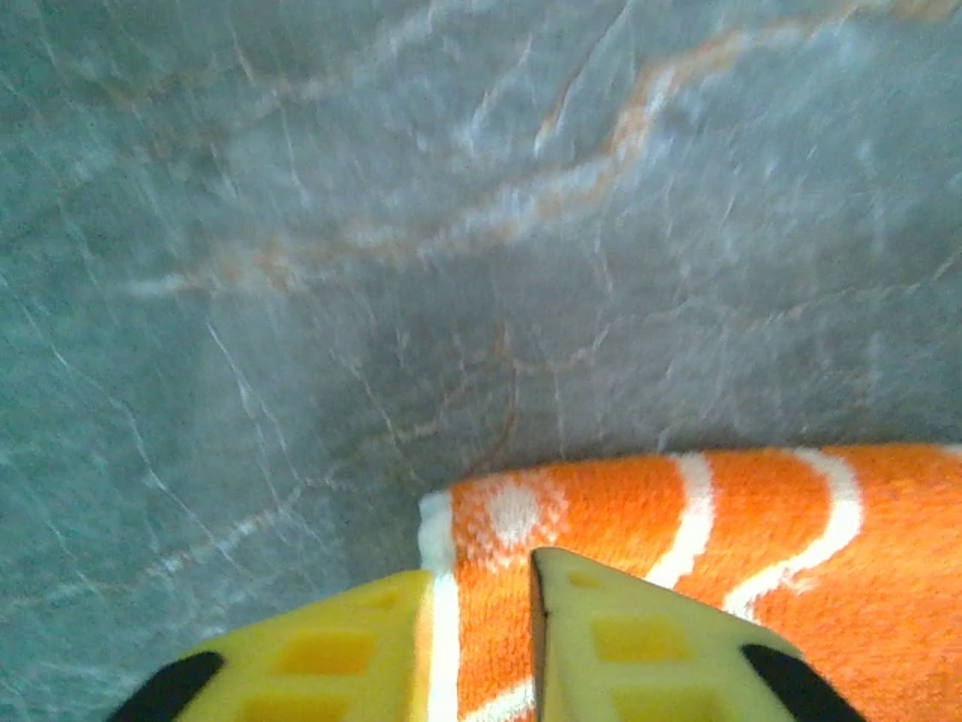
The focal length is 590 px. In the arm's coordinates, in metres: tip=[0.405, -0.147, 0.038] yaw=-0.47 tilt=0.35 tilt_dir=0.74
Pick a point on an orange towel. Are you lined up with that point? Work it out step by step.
Orange towel: at (827, 545)
Going straight down, the gripper lands at: (471, 541)
Error right in the picture ~ 0.068 m
Error up in the picture ~ -0.004 m
Picture right, in the arm's axes = (cos(yaw), sin(yaw)) = (cos(-0.47), sin(-0.47)) = (0.892, -0.453)
Picture up, in the arm's axes = (-sin(yaw), cos(yaw)) = (0.453, 0.892)
Move = error right * picture right + error up * picture up = 0.068 * (0.892, -0.453) + (-0.004) * (0.453, 0.892) = (0.059, -0.034) m
Goal = tip + move = (0.405, -0.147) + (0.059, -0.034) = (0.464, -0.181) m
Distance to move = sqrt(0.059**2 + (-0.034)**2) = 0.068 m
Lined up (within 0.02 m)? 0.068 >= 0.02, so no
